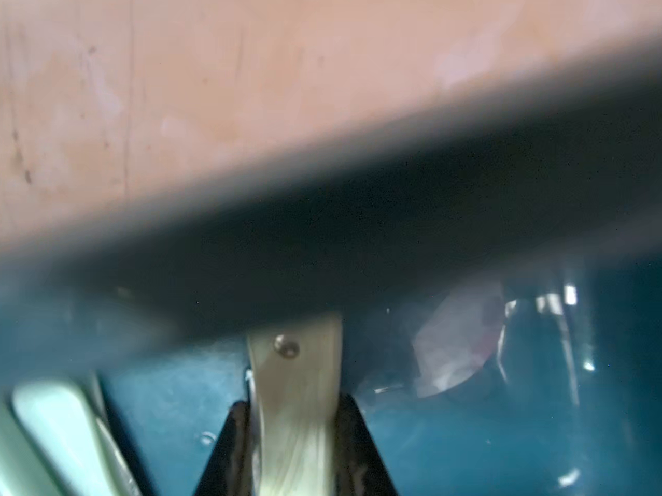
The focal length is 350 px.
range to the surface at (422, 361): 96 millimetres.
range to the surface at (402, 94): 74 millimetres.
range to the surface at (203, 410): 101 millimetres.
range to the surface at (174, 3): 64 millimetres.
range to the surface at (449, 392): 101 millimetres.
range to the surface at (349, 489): 70 millimetres.
